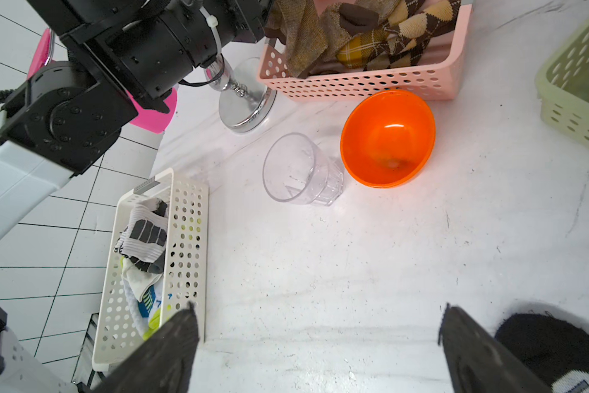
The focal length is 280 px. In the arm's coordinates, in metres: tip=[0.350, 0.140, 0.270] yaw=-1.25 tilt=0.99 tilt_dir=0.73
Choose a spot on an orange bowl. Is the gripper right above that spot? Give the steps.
Orange bowl: at (390, 127)
Where the gripper would land: (441, 305)
Error right in the picture ≈ -0.024 m
Error up in the picture ≈ 0.194 m
Picture right, in the arm's axes = (cos(yaw), sin(yaw)) = (cos(-1.25), sin(-1.25)) = (0.315, -0.949)
Picture up, in the arm's axes = (-sin(yaw), cos(yaw)) = (0.949, 0.315)
Move = error right × picture right + error up × picture up = -0.024 × (0.315, -0.949) + 0.194 × (0.949, 0.315) = (0.177, 0.084) m
New position = tip + move = (0.350, 0.140) + (0.177, 0.084) = (0.527, 0.224) m
Length of the move = √(0.177² + 0.084²) = 0.196 m
Lined up (within 0.02 m)? 0.196 ≥ 0.02, so no
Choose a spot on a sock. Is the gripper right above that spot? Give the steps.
Sock: at (563, 355)
Where the gripper would land: (441, 305)
Error right in the picture ≈ 0.092 m
Error up in the picture ≈ -0.032 m
Picture right, in the arm's axes = (cos(yaw), sin(yaw)) = (cos(-1.25), sin(-1.25)) = (0.315, -0.949)
Picture up, in the arm's axes = (-sin(yaw), cos(yaw)) = (0.949, 0.315)
Move = error right × picture right + error up × picture up = 0.092 × (0.315, -0.949) + (-0.032) × (0.949, 0.315) = (-0.001, -0.097) m
New position = tip + move = (0.350, 0.140) + (-0.001, -0.097) = (0.349, 0.043) m
Length of the move = √((-0.001)² + (-0.097)²) = 0.097 m
Lined up (within 0.02 m)? 0.097 ≥ 0.02, so no
